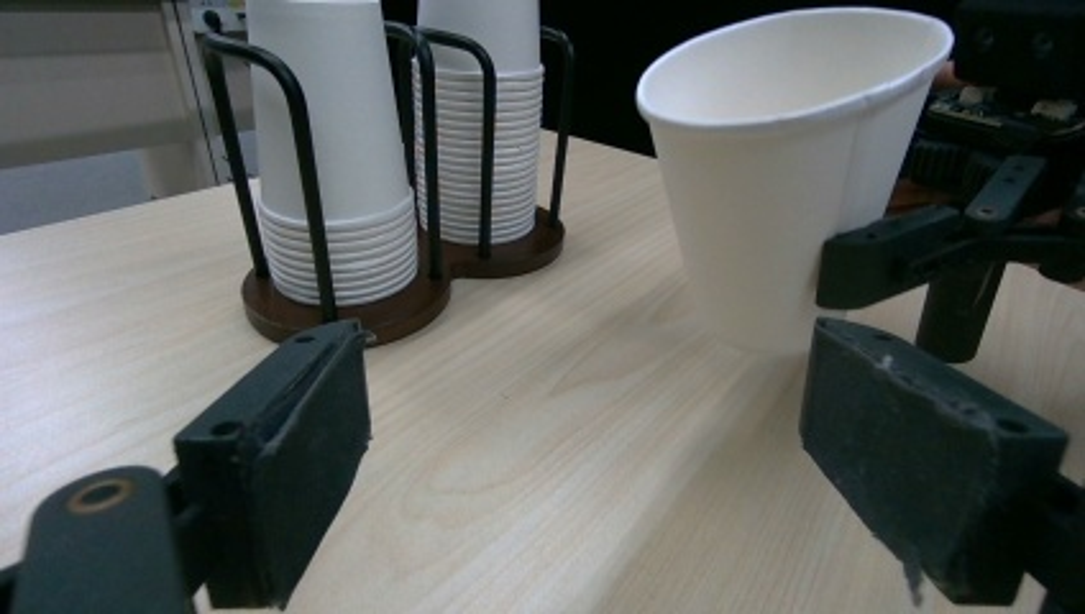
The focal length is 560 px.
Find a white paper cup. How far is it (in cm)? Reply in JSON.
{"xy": [781, 98], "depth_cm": 18.1}
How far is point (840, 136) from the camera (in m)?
0.134
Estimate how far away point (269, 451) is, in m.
0.066
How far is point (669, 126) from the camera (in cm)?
14.7
